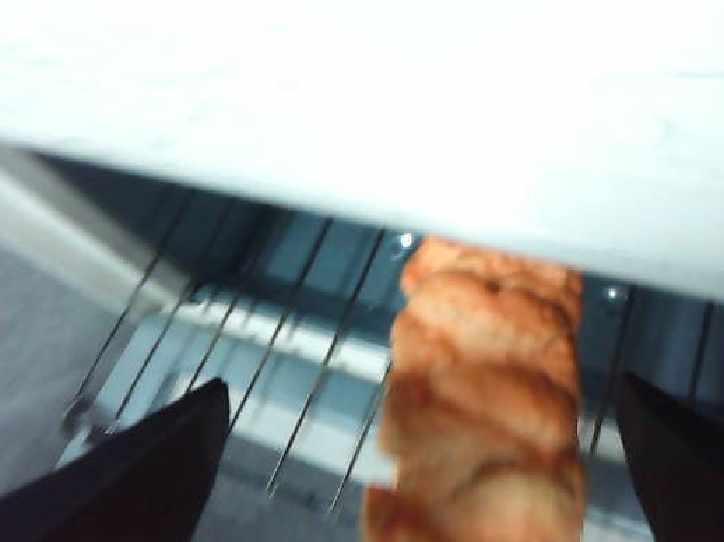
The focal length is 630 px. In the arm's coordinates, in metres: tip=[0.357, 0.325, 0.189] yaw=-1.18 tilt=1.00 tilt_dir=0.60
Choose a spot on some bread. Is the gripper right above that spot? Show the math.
Bread: at (482, 428)
Where the gripper would land: (464, 443)
Gap right in the image ≈ 0.005 m
Gap up in the image ≈ 0.003 m
Image right, in the arm's axes = (cos(yaw), sin(yaw)) = (cos(-1.18), sin(-1.18)) = (0.381, -0.925)
Image up, in the arm's axes = (-sin(yaw), cos(yaw)) = (0.925, 0.381)
Move = gap right · image right + gap up · image up = 0.005 · (0.381, -0.925) + 0.003 · (0.925, 0.381) = (0.005, -0.003) m
Goal = tip + move = (0.357, 0.325) + (0.005, -0.003) = (0.362, 0.322) m
Length of the move = √(0.005² + (-0.003)²) = 0.006 m
Lined up (within 0.02 m)? 0.006 < 0.02, so yes
